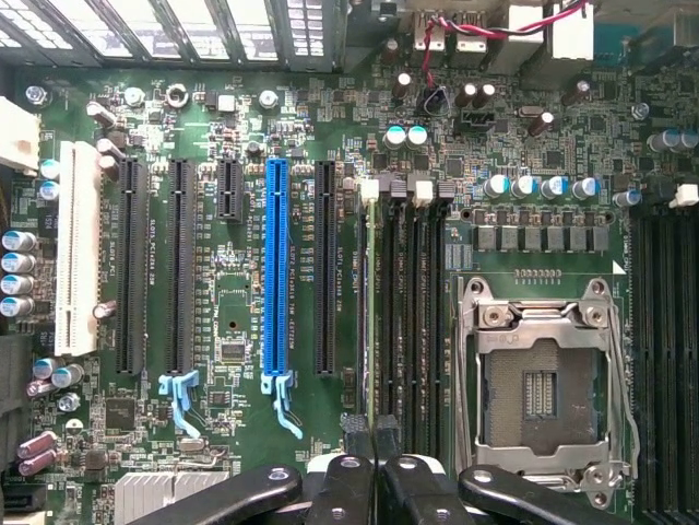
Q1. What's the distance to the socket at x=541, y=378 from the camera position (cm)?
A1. roughly 19.0 cm

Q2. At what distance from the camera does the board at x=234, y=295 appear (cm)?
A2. roughly 18.7 cm

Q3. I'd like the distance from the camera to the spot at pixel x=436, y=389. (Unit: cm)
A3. roughly 18.8 cm

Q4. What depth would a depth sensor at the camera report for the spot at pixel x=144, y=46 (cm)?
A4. roughly 17.4 cm

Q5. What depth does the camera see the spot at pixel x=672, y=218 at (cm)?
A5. roughly 19.3 cm

